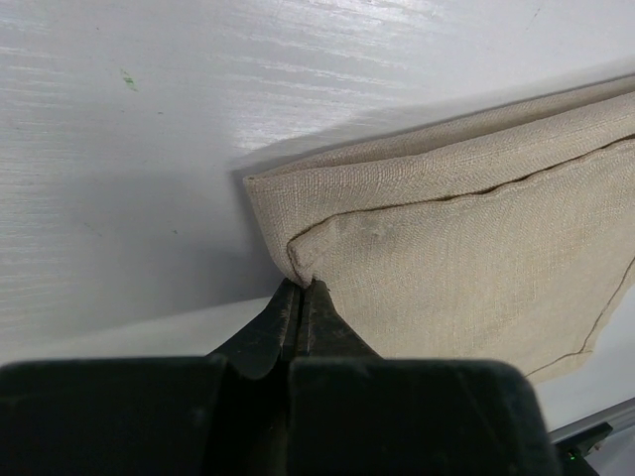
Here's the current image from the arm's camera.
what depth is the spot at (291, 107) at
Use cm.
11.1 cm
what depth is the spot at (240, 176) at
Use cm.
11.7 cm
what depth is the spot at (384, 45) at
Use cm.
11.1 cm
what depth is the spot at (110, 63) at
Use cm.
8.8 cm
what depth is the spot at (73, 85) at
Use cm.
8.8 cm
